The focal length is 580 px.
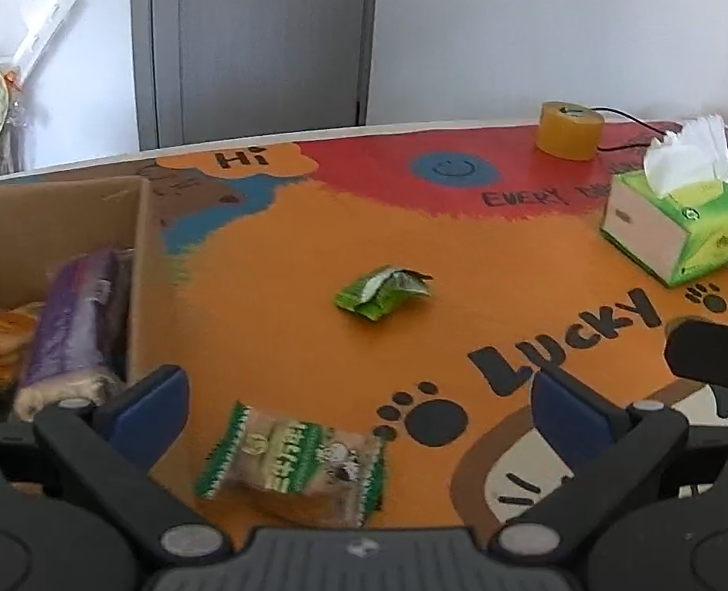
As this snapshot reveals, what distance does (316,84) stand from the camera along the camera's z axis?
6.697ft

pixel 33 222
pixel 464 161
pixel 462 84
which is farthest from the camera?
pixel 462 84

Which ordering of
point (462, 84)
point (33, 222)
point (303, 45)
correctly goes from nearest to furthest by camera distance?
point (33, 222), point (462, 84), point (303, 45)

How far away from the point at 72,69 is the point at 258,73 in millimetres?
666

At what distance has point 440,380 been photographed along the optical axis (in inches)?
13.28

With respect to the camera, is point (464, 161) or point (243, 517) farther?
point (464, 161)

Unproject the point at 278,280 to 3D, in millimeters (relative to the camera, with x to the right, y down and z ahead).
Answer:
(-61, -11, 410)

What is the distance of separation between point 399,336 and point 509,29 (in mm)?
1173

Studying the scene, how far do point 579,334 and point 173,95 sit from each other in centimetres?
182.1

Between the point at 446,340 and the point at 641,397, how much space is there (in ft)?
0.43

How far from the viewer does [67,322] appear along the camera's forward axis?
0.24m

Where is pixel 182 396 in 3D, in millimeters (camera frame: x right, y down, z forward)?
(-44, 25, 135)

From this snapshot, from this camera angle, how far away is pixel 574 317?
1.295 feet

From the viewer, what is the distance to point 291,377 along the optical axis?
0.33 meters

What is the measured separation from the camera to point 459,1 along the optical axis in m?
1.43

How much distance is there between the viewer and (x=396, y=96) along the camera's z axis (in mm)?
1913

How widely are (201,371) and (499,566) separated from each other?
0.959 ft

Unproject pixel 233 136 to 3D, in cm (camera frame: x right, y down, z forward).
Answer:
(-48.3, -57.9, 202.4)

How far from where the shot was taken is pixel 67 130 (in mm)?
1737

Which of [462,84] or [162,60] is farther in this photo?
[162,60]

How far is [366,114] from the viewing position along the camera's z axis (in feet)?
7.08

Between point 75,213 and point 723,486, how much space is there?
12.76 inches

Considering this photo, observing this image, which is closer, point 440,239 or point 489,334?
point 489,334
